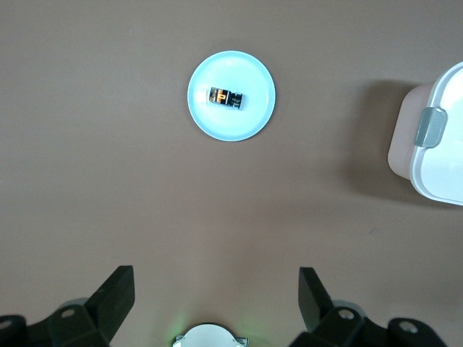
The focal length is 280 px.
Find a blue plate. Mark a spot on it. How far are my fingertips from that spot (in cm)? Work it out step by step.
Where the fingertips would meet: at (216, 282), depth ≈ 16.4 cm
Blue plate: at (235, 71), depth ≈ 59.0 cm
Forward = object depth - fingertip depth = 59.0 - 16.4 = 42.6 cm
Right of the fingertips ≈ 1.4 cm
Down from the fingertips ≈ -28.3 cm
Total distance = sqrt(forward^2 + right^2 + down^2) = sqrt(42.6^2 + 1.4^2 + (-28.3)^2) = 51.2 cm
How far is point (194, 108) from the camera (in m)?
0.603
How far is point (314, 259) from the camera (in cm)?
67.5
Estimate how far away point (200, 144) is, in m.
0.629
